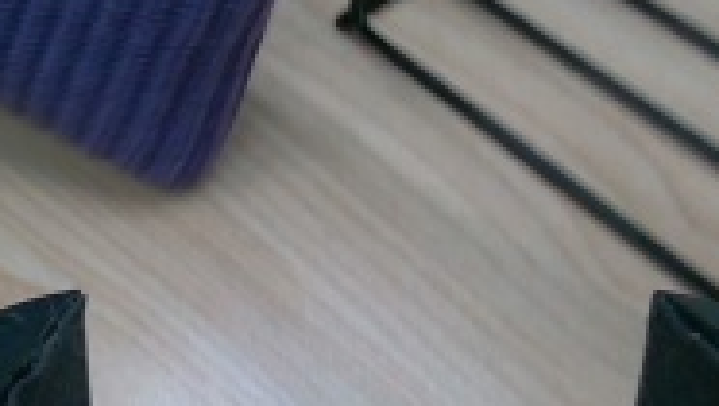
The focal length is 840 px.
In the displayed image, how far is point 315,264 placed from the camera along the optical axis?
0.182 m

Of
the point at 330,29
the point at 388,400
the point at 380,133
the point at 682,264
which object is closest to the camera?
the point at 388,400

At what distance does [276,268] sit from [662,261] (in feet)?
0.272

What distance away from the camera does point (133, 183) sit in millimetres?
192

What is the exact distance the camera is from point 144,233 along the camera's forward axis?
7.25 inches

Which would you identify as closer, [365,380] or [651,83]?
[365,380]

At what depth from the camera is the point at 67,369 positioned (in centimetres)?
8.6

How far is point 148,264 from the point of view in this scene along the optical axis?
7.07 inches

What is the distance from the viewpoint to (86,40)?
17.1 centimetres

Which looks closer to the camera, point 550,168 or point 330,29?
point 550,168

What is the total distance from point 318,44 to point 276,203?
0.172 feet

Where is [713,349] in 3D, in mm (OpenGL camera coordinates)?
(35, -15, -85)

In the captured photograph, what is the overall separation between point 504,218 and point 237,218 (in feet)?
0.195

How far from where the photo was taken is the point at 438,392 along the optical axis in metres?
0.165

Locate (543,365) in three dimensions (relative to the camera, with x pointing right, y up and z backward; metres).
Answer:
(0.037, -0.033, -0.170)

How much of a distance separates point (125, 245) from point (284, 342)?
4.3 centimetres

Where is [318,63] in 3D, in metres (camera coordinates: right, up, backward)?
(-0.011, 0.035, -0.219)

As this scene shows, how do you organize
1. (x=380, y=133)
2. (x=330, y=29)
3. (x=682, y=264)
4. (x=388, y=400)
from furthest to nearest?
1. (x=330, y=29)
2. (x=380, y=133)
3. (x=682, y=264)
4. (x=388, y=400)

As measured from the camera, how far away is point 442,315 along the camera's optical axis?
0.577ft

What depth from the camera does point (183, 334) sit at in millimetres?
170

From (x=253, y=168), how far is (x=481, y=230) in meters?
0.054

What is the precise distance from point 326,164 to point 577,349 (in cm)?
7.0

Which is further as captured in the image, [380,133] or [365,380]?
[380,133]
